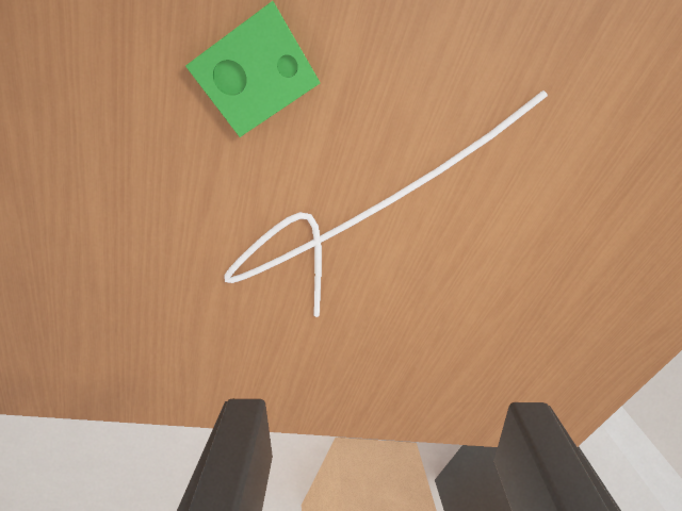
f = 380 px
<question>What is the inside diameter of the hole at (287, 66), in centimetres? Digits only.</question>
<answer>1.3</answer>
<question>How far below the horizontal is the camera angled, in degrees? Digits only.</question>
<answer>56</answer>
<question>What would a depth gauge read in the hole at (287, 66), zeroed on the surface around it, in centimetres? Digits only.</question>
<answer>0.4</answer>
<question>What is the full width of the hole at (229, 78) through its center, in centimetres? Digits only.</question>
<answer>2.1</answer>
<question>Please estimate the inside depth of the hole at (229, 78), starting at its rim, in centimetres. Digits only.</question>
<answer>0.5</answer>
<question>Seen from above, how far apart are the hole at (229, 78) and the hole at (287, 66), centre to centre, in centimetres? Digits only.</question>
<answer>3.8</answer>
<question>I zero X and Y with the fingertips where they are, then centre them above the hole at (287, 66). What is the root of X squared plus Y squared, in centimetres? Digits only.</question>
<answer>6.7</answer>
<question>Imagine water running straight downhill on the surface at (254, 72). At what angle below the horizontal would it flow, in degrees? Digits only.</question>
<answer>0</answer>
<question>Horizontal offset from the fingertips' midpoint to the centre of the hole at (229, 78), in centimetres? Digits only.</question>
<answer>8.1</answer>
